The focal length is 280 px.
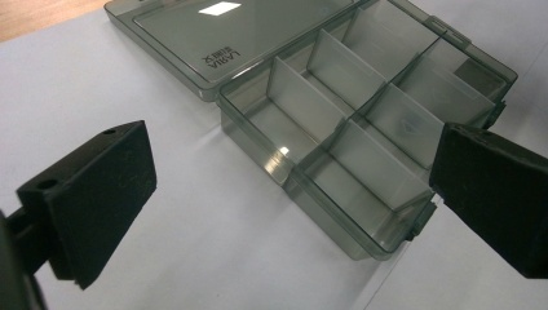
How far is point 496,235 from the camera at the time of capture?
0.07 metres

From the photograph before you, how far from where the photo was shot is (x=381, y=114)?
211 millimetres

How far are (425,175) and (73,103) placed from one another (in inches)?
10.09

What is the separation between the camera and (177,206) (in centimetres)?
17.1

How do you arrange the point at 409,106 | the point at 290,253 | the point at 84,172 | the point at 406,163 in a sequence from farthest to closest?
the point at 406,163 > the point at 409,106 > the point at 290,253 > the point at 84,172

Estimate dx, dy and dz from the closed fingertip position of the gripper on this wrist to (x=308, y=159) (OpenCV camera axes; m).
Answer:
(0.016, 0.007, 0.061)

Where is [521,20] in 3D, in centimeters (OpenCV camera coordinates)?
(30.2, -16.5, 34.1)

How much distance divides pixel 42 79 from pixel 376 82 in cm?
23.5

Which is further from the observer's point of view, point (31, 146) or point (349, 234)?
point (31, 146)

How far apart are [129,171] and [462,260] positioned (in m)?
0.21

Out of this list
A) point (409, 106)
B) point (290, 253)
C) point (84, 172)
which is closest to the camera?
point (84, 172)

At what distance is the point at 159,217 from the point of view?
0.17 metres

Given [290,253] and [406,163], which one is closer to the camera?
[290,253]

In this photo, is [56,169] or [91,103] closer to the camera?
[56,169]

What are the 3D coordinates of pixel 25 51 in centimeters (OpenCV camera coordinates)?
(-18.2, -7.6, 20.4)

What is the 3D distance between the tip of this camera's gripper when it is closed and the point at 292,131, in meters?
0.10

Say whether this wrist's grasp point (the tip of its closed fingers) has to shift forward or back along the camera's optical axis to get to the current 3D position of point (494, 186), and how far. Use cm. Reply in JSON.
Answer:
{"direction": "back", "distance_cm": 3.8}

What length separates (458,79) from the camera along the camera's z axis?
0.20 meters

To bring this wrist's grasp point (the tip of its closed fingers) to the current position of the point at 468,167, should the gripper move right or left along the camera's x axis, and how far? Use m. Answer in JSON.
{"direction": "right", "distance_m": 0.049}

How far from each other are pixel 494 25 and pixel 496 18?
1.7 cm

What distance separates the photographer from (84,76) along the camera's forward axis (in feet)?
0.66

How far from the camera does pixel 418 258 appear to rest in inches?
7.08

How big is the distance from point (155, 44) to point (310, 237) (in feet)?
0.60

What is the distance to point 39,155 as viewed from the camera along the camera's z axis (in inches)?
6.72

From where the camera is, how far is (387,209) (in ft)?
0.63

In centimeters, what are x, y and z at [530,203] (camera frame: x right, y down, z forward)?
(5.7, 1.1, 6.2)

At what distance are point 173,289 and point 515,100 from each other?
1.101 ft
